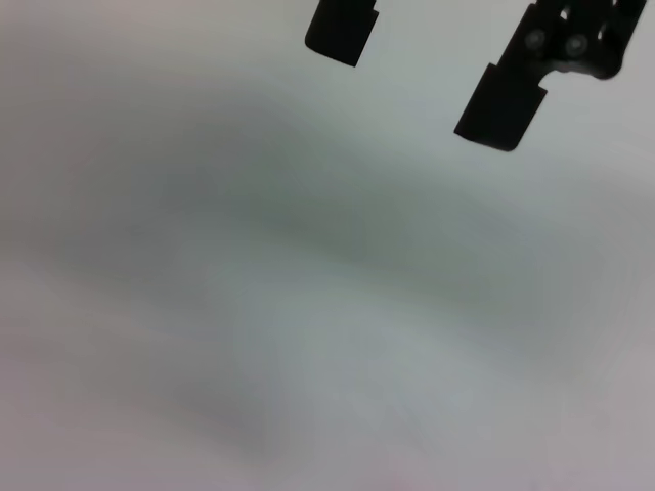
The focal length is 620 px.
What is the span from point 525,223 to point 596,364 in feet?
0.231

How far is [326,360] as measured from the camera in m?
0.247

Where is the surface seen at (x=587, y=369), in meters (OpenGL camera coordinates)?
(0.113, -0.051, -0.267)

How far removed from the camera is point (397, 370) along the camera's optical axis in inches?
9.88

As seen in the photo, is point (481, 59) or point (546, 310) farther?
point (481, 59)

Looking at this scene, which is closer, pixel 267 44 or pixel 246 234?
pixel 246 234

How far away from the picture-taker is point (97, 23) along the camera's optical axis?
0.990 ft

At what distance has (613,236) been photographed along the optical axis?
11.86 inches

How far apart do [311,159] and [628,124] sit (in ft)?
0.583

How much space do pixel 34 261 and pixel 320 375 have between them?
0.120 metres

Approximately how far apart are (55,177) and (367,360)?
14.9cm

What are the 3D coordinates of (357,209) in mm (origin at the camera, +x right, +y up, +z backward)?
(17, 19, -282)

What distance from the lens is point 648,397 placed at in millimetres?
266

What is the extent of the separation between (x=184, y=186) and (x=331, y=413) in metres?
0.115

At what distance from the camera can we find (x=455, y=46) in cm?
33.9

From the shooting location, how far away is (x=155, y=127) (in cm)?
28.1

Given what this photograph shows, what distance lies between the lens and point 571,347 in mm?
270

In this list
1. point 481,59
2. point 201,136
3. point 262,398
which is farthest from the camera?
point 481,59

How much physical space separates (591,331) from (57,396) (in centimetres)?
21.9

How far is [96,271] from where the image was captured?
246 mm

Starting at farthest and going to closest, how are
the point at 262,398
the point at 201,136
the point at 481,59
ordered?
1. the point at 481,59
2. the point at 201,136
3. the point at 262,398

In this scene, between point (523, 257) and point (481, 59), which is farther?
point (481, 59)

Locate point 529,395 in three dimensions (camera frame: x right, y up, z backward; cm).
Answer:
(8.5, -5.9, -25.7)
